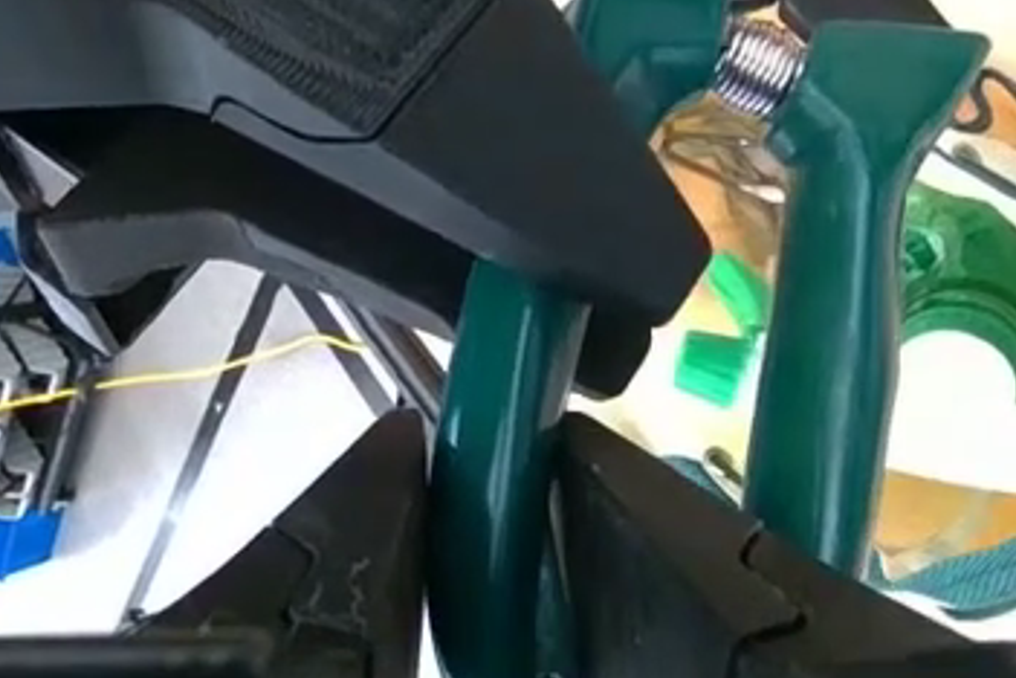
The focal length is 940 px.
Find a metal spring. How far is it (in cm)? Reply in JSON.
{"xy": [759, 62], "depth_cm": 10.6}
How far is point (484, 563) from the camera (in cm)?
9.0
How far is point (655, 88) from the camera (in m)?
0.10
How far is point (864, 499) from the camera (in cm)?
9.2
